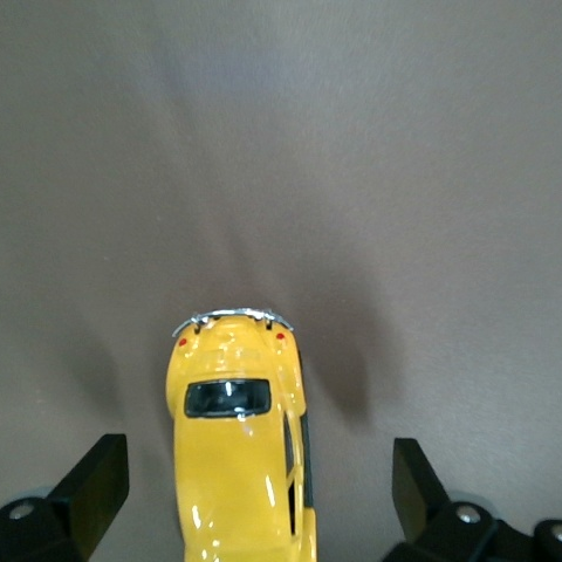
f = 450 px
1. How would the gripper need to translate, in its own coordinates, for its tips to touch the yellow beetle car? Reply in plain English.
The move is 0.3 in to the left, 1.2 in up and 1.0 in back.
